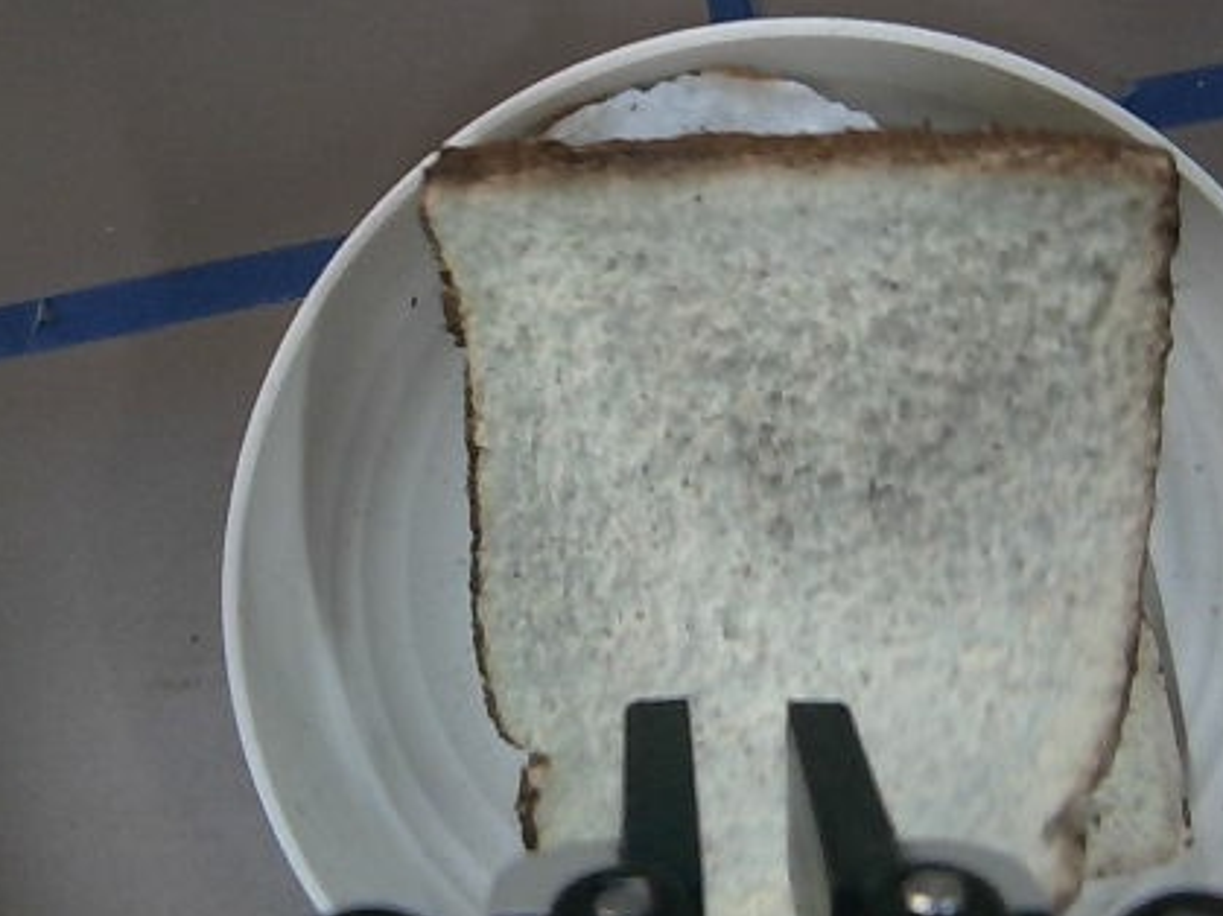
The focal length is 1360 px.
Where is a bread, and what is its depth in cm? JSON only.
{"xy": [815, 398], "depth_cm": 20.5}
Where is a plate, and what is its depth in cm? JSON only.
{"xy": [380, 762], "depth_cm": 24.7}
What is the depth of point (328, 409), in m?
0.237
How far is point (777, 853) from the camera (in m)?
0.220
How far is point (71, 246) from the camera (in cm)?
25.5
